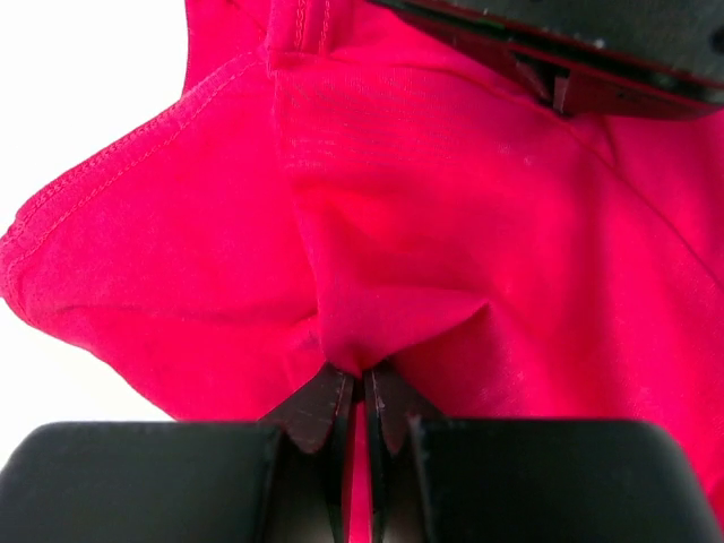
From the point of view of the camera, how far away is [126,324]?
136 mm

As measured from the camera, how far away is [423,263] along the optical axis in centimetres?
12.6

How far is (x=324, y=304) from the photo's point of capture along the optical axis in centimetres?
11.9

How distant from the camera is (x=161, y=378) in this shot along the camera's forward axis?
136 millimetres

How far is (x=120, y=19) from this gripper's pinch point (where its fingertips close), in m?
0.138

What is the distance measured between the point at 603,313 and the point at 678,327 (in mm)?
20

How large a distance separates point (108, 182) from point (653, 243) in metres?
0.164

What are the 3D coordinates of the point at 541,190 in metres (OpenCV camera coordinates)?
(0.053, -0.023, 0.127)

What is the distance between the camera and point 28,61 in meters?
0.164

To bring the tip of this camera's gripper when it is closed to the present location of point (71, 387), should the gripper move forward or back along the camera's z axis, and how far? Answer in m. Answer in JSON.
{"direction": "forward", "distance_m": 0.030}

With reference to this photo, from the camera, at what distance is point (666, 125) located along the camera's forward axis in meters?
0.120

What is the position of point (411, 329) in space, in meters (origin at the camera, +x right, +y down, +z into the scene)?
(0.014, 0.016, 0.118)

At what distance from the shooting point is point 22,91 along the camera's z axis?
0.166 m

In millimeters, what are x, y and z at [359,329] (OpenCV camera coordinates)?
(0, 16, 118)

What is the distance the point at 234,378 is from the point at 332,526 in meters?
0.072

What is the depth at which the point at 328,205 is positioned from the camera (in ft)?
0.423

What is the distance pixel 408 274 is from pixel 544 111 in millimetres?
62

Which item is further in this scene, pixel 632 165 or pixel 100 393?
pixel 100 393

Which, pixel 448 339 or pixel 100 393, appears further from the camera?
pixel 100 393

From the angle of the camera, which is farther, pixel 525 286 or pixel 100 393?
pixel 100 393

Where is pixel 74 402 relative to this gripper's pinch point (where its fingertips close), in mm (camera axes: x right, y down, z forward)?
(-116, 33, 31)

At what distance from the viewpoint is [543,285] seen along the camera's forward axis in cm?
12.6

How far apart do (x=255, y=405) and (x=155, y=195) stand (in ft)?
0.239

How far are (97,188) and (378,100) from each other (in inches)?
3.66

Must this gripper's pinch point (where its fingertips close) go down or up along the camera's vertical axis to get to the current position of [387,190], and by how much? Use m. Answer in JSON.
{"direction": "up", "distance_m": 0.043}
